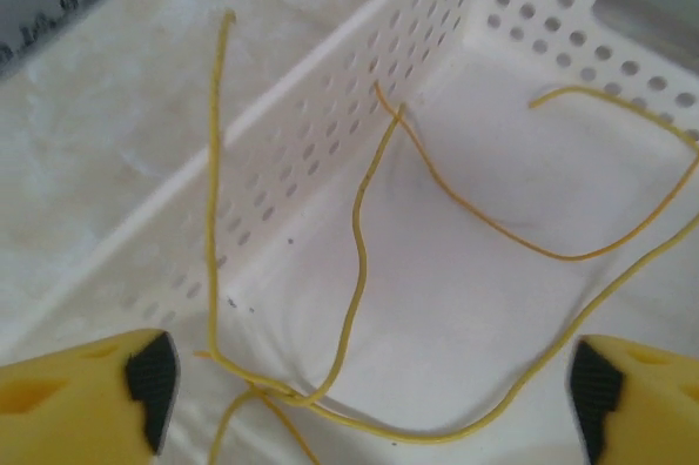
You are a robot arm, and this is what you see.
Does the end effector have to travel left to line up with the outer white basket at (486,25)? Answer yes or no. No
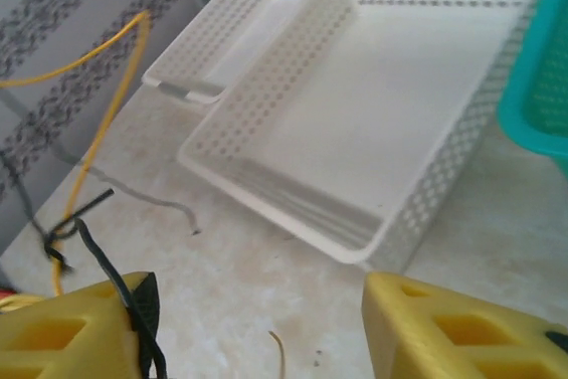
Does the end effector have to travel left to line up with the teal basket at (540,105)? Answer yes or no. No
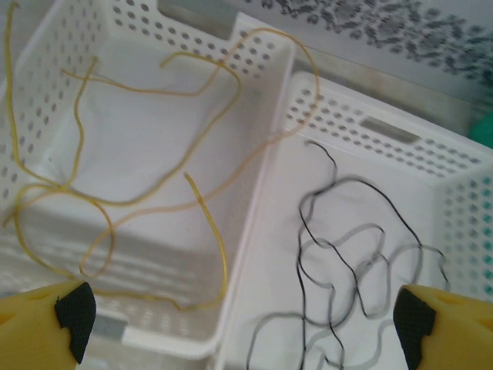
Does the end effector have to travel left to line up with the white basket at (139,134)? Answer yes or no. Yes
